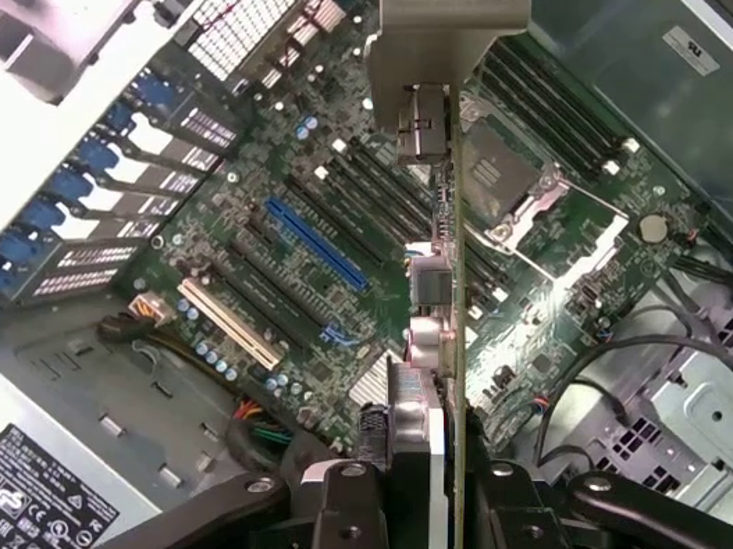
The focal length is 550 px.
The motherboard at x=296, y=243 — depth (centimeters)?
Somewhere near 38.6 centimetres.
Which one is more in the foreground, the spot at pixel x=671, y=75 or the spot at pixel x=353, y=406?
The spot at pixel x=671, y=75 sits closer.
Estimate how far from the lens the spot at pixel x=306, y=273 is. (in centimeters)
Approximately 38.7 centimetres.
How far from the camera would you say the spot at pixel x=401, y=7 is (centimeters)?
Approximately 9.7 centimetres.
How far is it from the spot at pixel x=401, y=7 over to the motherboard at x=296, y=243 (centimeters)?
Around 29.6 centimetres, point to point.
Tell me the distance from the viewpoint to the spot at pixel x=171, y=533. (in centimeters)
I'd estimate 8.7 centimetres.
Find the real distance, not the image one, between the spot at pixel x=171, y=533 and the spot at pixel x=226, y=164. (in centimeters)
Around 32.8 centimetres, point to point.
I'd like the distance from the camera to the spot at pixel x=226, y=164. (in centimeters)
Looks like 38.6 centimetres.
